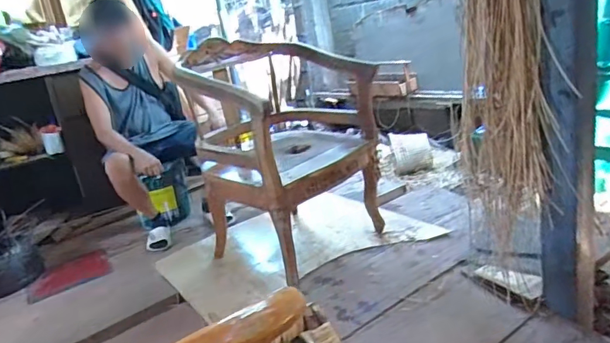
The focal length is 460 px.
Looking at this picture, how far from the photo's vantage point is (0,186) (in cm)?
225.8

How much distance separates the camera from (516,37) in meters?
1.095

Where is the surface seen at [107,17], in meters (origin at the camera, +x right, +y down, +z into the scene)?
(-0.889, -0.691, 2.074)

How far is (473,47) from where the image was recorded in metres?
1.114

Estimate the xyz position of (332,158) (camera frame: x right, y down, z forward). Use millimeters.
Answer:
(95, -44, 1613)

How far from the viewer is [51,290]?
1.944 meters

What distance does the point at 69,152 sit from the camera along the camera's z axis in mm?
2528

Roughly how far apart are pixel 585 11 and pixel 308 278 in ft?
3.820

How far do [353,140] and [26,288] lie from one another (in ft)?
5.021

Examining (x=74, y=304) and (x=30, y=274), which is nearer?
(x=74, y=304)

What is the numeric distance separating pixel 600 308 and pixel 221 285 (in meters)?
1.356

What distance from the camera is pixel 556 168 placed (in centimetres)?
118.6

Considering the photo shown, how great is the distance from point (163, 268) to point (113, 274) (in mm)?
230

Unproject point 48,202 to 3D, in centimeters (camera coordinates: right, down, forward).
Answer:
(-134.6, 16.1, 241.9)

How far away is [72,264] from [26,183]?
56.1cm

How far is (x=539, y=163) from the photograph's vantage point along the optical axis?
3.913 ft

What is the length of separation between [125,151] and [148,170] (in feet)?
0.423

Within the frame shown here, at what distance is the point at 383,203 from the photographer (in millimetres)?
2164

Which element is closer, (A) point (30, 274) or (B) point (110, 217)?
(A) point (30, 274)

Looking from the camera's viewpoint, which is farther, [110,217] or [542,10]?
[110,217]

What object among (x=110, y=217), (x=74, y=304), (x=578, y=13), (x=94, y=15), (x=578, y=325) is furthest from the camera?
(x=110, y=217)

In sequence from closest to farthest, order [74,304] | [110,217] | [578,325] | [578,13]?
[578,13] → [578,325] → [74,304] → [110,217]

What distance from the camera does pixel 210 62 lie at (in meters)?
1.830
